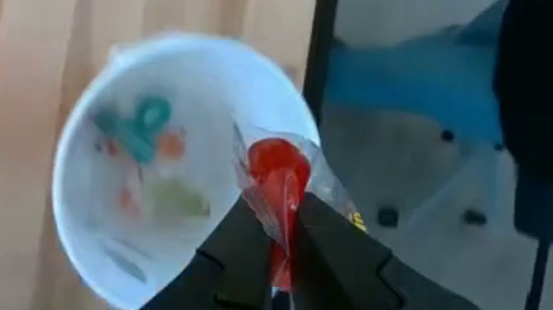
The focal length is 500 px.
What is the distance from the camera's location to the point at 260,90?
287 mm

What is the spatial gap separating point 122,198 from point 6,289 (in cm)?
9.7

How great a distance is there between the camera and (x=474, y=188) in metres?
1.721

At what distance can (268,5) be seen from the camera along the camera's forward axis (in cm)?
38.7

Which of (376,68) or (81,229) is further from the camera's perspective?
(376,68)

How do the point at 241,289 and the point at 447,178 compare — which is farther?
the point at 447,178

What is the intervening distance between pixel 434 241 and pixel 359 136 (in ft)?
1.571

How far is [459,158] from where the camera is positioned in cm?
166.8

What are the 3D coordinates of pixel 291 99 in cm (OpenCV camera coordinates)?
(0.7, -3.1, 27.6)

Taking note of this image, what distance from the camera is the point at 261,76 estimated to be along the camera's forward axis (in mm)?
273

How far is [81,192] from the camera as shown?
31.6cm

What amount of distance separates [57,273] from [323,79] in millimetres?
254

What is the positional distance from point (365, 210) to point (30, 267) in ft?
4.141

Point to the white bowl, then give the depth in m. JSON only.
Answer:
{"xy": [90, 151], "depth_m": 0.315}

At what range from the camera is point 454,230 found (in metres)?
1.713

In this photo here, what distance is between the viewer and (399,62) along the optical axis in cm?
93.9

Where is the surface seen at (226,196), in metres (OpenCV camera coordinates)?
(-0.035, 0.028, 0.342)

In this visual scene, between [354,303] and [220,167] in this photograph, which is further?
[220,167]
